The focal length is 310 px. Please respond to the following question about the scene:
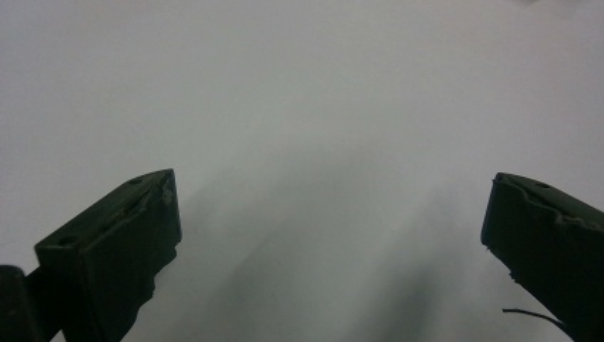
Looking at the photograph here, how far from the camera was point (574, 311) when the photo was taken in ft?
0.204

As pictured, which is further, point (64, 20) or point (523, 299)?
point (64, 20)

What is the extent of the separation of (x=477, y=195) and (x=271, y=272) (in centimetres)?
9.1

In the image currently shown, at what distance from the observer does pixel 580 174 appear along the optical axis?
132mm

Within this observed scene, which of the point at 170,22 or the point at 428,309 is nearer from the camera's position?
the point at 428,309

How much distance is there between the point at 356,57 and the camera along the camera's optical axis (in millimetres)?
174

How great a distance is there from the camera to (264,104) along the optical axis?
159mm

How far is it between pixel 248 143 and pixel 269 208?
36 mm

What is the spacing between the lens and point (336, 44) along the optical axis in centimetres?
17.9

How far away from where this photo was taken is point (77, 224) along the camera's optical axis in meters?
0.062

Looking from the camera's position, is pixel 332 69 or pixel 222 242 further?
pixel 332 69

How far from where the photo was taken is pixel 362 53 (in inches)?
6.90

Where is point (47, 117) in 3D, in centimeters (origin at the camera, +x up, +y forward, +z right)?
(2.8, 16.1, -13.4)

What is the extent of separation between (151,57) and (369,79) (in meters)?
0.128

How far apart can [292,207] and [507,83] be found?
5.12 inches

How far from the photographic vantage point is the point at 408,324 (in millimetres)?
106

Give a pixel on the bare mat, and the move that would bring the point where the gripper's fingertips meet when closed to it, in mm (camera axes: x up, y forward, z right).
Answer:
(306,107), offset (40, 43, -7)

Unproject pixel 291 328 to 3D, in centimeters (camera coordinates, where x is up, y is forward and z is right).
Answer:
(-5.4, 10.6, -0.4)
